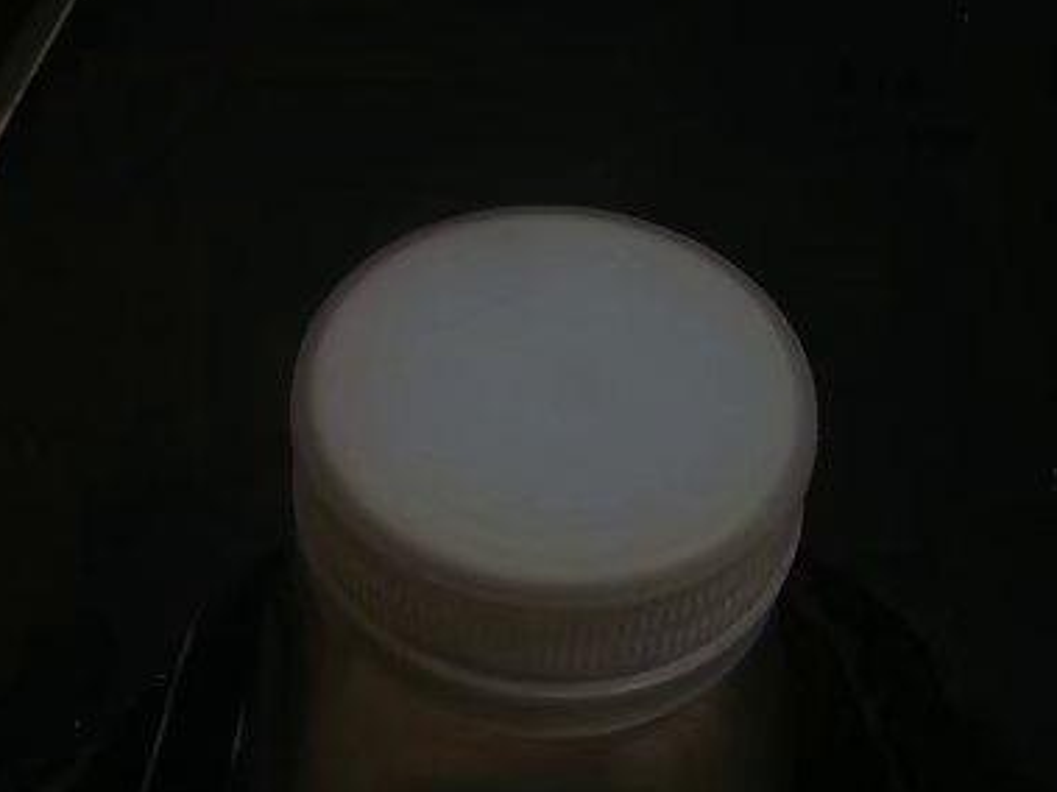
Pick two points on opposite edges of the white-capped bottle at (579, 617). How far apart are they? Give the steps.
Physical size ≈ 3.0 cm
Edge pixels: (309, 616), (766, 619)
Apparent size = √((766 − 309)² + (619 − 616)²) = 457 px
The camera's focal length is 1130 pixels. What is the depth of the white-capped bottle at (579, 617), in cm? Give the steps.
Depth = focal length × physical size / apparent size = 1130 × 3.0 / 457 = 7.4 cm
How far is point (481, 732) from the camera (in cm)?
7.1
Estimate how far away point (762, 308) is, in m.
0.083
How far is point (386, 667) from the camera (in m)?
0.072
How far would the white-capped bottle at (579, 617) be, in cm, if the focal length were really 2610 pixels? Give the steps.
Depth = focal length × physical size / apparent size = 2610 × 3.0 / 457 = 17.1 cm
